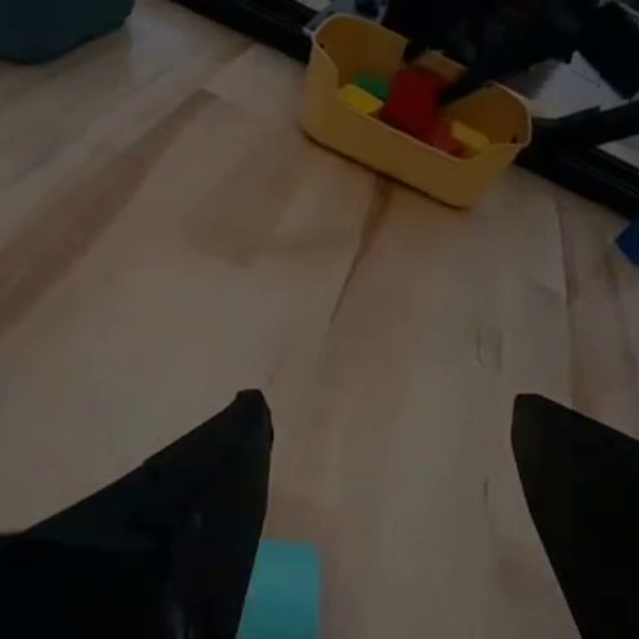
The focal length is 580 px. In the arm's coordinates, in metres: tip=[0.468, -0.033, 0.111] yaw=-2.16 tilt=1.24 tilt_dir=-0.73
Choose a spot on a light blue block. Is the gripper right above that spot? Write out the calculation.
Light blue block: pixel (288, 588)
Spot straight below the gripper: (273, 609)
Gap right in the image ≈ 0.003 m
Gap up in the image ≈ 0.006 m
Image right, in the arm's axes = (cos(yaw), sin(yaw)) = (cos(-2.16), sin(-2.16)) = (-0.556, -0.831)
Image up, in the arm's axes = (-sin(yaw), cos(yaw)) = (0.831, -0.556)
Move = gap right × image right + gap up × image up = 0.003 × (-0.556, -0.831) + 0.006 × (0.831, -0.556) = (0.003, -0.006) m
Target = tip + move = (0.468, -0.033) + (0.003, -0.006) = (0.471, -0.039) m
Distance to move = √(0.003² + (-0.006)²) = 0.007 m
Lined up (within 0.02 m)? 0.007 < 0.02, so yes
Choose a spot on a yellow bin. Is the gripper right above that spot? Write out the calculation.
Yellow bin: pixel (460, 167)
Spot straight below the gripper: (273, 609)
Gap right in the image ≈ 0.085 m
Gap up in the image ≈ 0.273 m
Image right, in the arm's axes = (cos(yaw), sin(yaw)) = (cos(-2.16), sin(-2.16)) = (-0.556, -0.831)
Image up, in the arm's axes = (-sin(yaw), cos(yaw)) = (0.831, -0.556)
Move = gap right × image right + gap up × image up = 0.085 × (-0.556, -0.831) + 0.273 × (0.831, -0.556) = (0.180, -0.222) m
Target = tip + move = (0.468, -0.033) + (0.180, -0.222) = (0.648, -0.255) m
Distance to move = √(0.180² + (-0.222)²) = 0.286 m
Lined up (within 0.02 m)? 0.286 ≥ 0.02, so no
